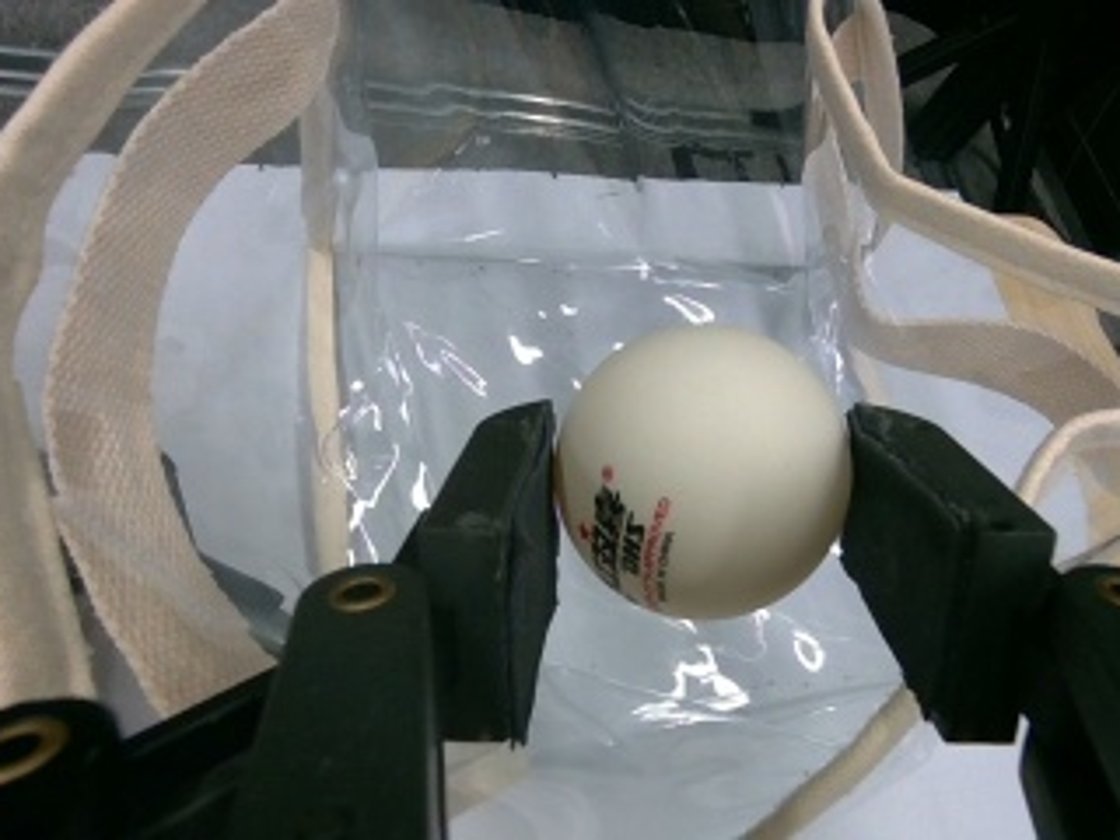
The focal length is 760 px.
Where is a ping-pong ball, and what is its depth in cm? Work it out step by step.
Position in the image: (705, 460)
Endpoints: (558, 472), (848, 472)
Apparent size = 848 - 558 = 290 px
Real size ~ 3.5 cm
Depth = focal length * real size / apparent size = 760 * 3.5 / 290 = 9.2 cm
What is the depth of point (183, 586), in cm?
12.7
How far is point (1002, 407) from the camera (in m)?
0.388
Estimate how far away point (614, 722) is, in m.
0.271
